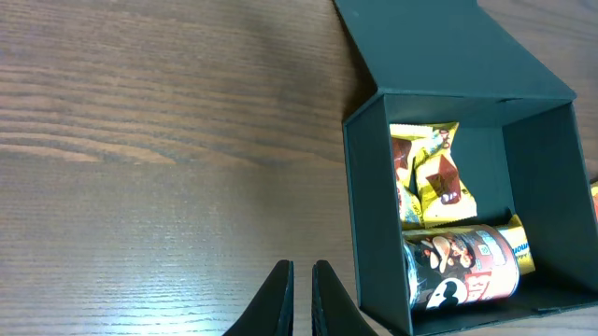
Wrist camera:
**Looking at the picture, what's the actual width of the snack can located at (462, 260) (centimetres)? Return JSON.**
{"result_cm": 6.0}

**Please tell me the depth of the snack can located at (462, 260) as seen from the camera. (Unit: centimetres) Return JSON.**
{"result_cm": 23.4}

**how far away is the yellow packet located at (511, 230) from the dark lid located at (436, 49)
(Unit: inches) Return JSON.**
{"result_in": 7.6}

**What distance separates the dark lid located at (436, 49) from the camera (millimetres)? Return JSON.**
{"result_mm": 287}

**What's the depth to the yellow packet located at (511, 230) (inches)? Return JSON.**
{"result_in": 11.8}

